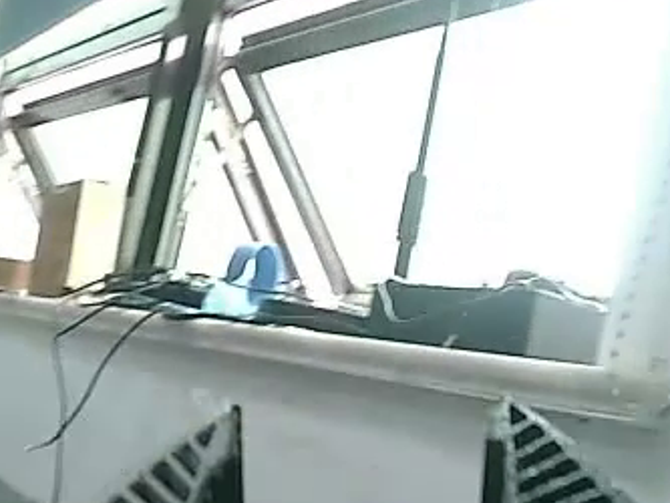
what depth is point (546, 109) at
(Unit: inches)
33.6 in
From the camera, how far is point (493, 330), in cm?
71.0 cm
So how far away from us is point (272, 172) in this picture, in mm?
1186 mm
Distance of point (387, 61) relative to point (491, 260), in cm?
32.6 cm
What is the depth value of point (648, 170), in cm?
63.6 cm
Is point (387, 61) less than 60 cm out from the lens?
no
